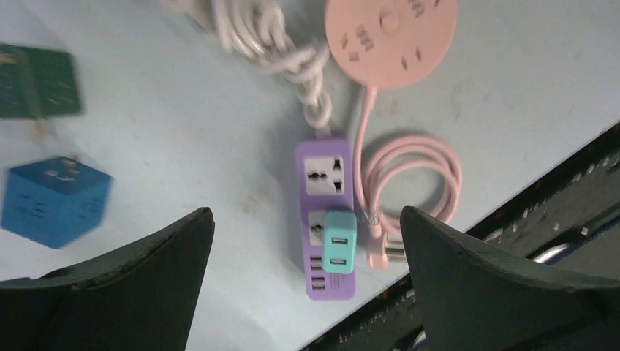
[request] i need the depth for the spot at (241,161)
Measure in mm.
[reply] approx. 309 mm
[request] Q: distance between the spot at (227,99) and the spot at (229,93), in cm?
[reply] approx. 0.6 cm
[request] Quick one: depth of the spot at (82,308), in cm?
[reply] approx. 6.3 cm
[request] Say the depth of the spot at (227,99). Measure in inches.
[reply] approx. 11.6 in
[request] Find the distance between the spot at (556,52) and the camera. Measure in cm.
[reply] approx. 26.5 cm
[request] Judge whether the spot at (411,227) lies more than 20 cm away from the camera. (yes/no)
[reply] no
